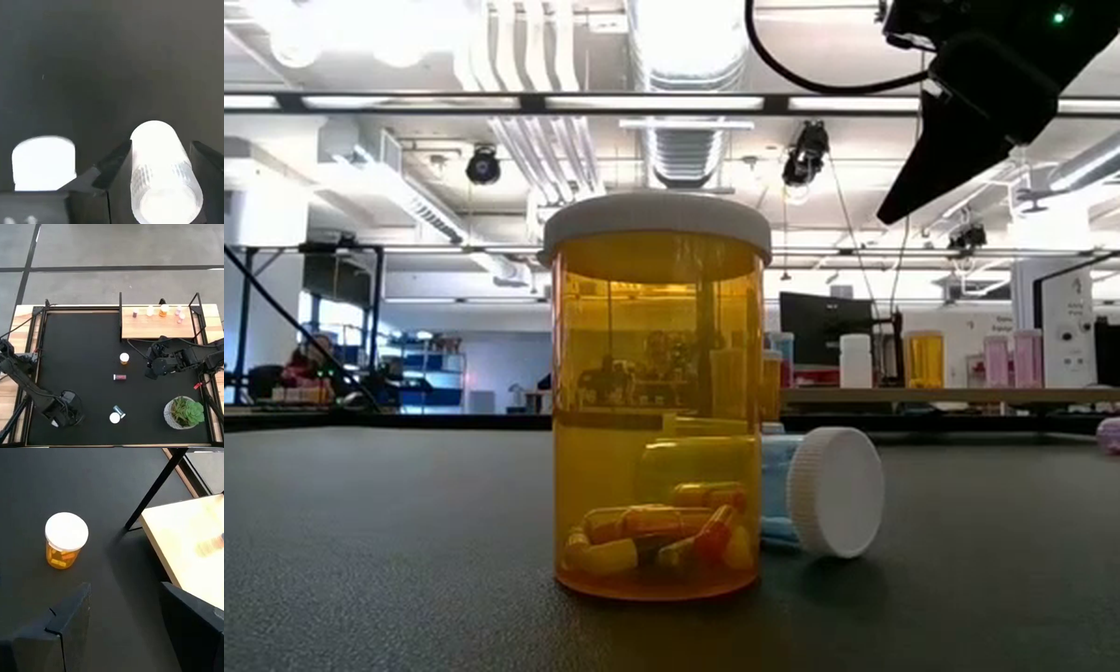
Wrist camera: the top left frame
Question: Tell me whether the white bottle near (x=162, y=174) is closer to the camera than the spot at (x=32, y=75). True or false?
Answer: true

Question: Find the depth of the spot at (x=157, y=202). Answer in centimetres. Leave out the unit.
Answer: 7.8

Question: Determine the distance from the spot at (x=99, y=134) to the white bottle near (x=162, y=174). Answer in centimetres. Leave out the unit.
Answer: 7.0

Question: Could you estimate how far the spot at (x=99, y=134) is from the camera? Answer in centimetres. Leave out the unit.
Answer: 14.3

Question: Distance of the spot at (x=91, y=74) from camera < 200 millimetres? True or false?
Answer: true

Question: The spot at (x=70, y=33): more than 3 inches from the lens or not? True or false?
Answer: true

